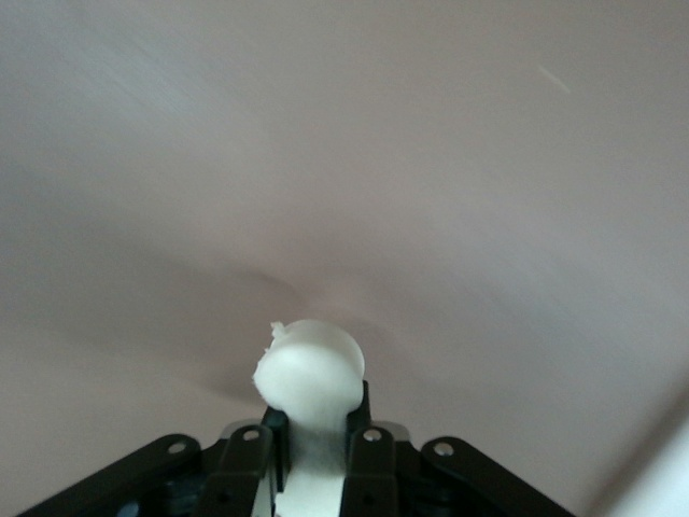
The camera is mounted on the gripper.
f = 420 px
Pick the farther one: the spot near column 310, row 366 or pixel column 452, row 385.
Pixel column 452, row 385.
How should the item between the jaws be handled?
Hold it with gentle, steady pressure, since it looks soft and could get squashed or torn.
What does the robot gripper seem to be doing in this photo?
It is gripping a soft-looking white object and holding it against or near a pale surface.
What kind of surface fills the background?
A plain, pale greyish surface
